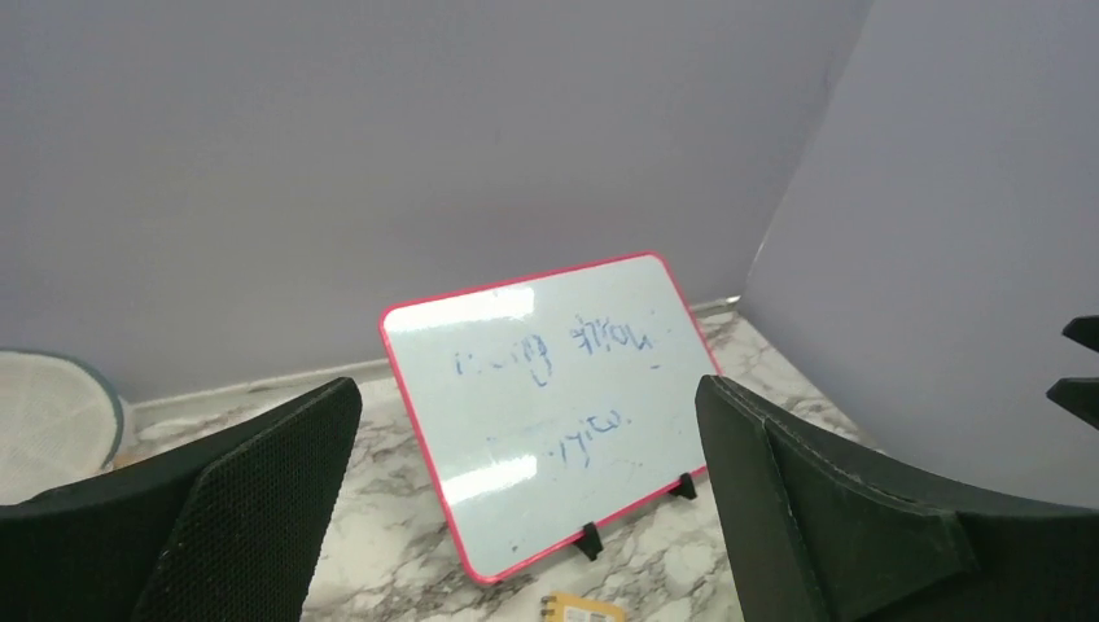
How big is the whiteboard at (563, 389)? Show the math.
Actual span ≈ 29.8 cm
Edges: (524, 278), (610, 522)
Apparent span = sqrt((610 - 524)^2 + (522 - 278)^2) = 259 px
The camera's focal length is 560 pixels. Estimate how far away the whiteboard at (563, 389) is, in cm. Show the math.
Distance = focal length * actual span / apparent span = 560 * 29.8 / 259 = 64.4 cm
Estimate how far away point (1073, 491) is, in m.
0.655
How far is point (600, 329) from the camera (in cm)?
70.9
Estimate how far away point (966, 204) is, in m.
0.705
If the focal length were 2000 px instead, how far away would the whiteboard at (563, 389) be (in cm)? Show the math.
Distance = focal length * actual span / apparent span = 2000 * 29.8 / 259 = 230.1 cm
